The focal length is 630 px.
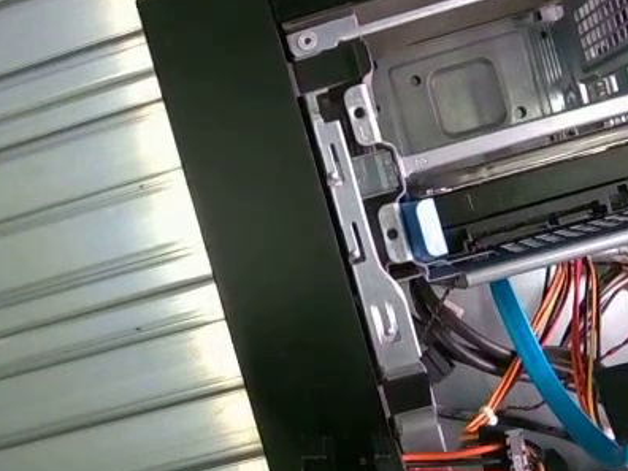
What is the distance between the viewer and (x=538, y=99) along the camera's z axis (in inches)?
12.96

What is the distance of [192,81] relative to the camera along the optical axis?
0.559 ft

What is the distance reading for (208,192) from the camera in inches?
6.79

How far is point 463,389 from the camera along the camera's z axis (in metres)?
0.339

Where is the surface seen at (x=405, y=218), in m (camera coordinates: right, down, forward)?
(0.027, -0.005, 0.186)

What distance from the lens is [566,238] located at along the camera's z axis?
0.193 m

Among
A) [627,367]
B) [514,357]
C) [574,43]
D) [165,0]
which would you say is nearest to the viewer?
[627,367]

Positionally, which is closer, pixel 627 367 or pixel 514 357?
pixel 627 367

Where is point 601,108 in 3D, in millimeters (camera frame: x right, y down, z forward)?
(84, -37, 180)

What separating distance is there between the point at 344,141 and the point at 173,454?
0.259m

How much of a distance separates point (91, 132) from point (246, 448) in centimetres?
20.1

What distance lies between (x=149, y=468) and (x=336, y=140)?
0.270 meters

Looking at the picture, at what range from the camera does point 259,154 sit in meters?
0.170

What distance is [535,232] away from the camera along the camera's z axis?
0.620 feet

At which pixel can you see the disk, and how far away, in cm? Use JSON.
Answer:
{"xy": [554, 211], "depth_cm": 18.4}

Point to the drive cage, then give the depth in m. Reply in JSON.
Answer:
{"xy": [473, 94], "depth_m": 0.332}

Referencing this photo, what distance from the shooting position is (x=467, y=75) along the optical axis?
33.2 cm

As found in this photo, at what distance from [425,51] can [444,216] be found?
172mm

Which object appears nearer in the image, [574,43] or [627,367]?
[627,367]
